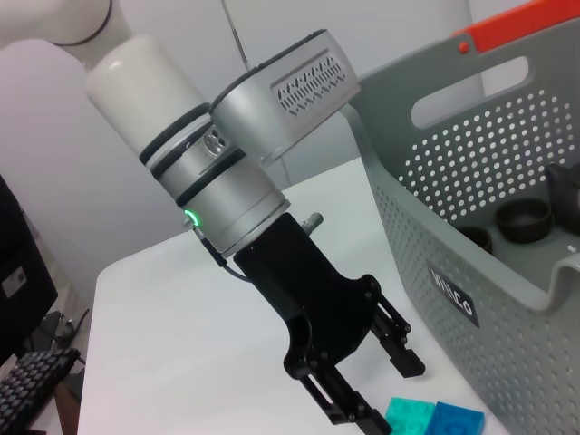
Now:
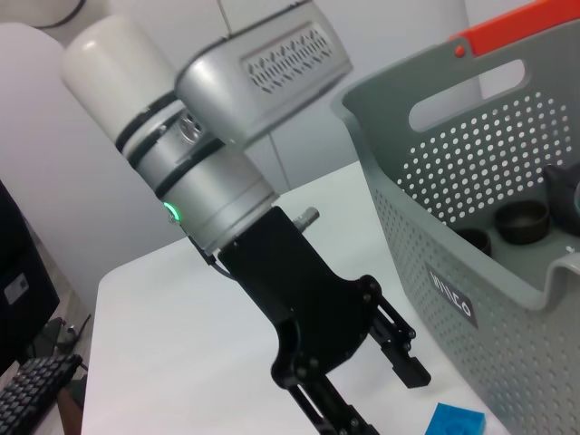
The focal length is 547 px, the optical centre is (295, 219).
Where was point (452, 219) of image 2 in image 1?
[453, 217]
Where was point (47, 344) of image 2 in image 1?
[45, 338]
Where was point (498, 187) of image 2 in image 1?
[500, 185]
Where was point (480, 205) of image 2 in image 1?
[482, 203]
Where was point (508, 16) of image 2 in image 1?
[513, 13]
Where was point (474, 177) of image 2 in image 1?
[476, 174]
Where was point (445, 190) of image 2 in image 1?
[446, 188]
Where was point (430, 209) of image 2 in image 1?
[431, 207]
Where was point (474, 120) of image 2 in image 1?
[477, 118]
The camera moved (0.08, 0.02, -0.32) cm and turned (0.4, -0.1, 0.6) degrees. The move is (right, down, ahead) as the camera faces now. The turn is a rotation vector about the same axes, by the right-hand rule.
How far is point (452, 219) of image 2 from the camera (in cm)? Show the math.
In image 1: (453, 217)
Lens distortion: small
Corrected for the turn = (453, 217) rotated by (-0.4, 0.1, -0.6) degrees = (454, 219)
Shift in x = 454 − 452 = 2 px, too small to triangulate
Depth ≈ 50.5 cm
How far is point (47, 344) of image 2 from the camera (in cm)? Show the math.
In image 1: (45, 338)
Lens distortion: small
Corrected for the turn = (45, 338) rotated by (-0.4, 0.1, -0.6) degrees = (47, 345)
Shift in y = 345 − 344 = 1 px, too small to triangulate
Depth ≈ 157.9 cm
